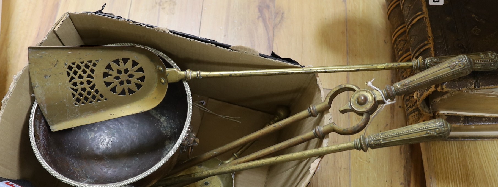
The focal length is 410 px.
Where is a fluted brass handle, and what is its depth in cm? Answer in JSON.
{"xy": [406, 134], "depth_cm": 53.4}
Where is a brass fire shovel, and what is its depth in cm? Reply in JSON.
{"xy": [95, 82], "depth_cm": 70.9}
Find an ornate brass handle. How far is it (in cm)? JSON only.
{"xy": [408, 85], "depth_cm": 56.2}
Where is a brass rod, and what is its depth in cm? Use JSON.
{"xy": [415, 64], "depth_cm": 63.7}
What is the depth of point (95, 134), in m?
0.803
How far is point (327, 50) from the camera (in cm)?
98.9
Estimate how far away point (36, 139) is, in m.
0.691
